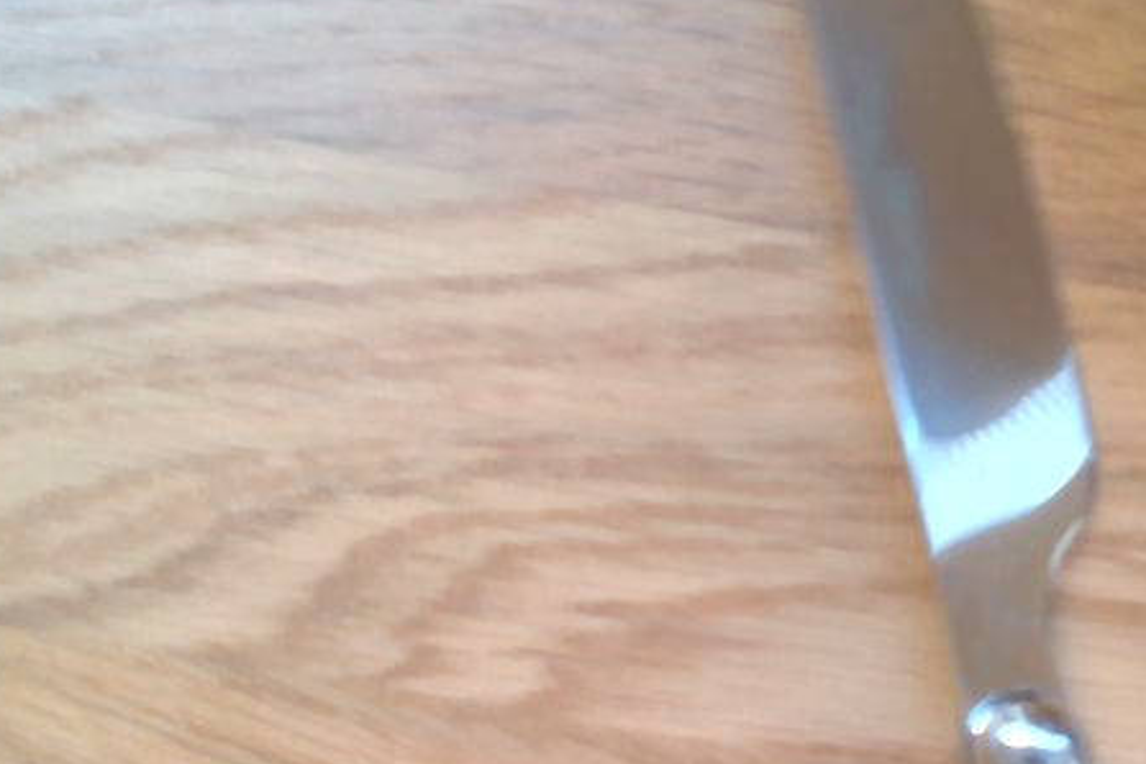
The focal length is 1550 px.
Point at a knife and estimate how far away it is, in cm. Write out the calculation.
Position in the image: (962, 285)
Edge pixels: (922, 513), (1093, 481)
Size in the image = √((1093 - 922)² + (513 - 481)²) = 174 px
Real size ≈ 1.8 cm
Depth = focal length × real size / size in the image = 1550 × 1.8 / 174 = 16.0 cm
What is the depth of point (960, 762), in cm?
15.6
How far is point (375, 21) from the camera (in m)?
0.16
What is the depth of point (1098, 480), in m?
0.16
